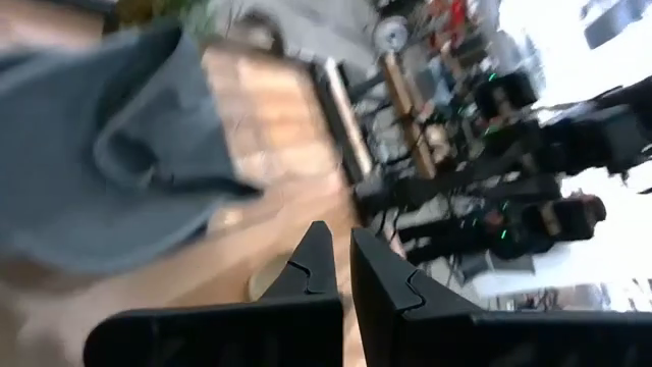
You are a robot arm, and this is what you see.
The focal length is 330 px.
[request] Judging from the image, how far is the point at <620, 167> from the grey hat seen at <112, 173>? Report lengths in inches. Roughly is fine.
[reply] ~18 inches
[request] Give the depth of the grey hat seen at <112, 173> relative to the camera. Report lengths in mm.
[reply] ~263 millimetres
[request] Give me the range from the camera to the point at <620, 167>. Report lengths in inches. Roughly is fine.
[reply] ~12 inches
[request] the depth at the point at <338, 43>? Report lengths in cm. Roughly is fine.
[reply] ~365 centimetres
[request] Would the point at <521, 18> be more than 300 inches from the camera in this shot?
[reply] no
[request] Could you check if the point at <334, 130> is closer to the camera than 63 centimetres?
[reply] no
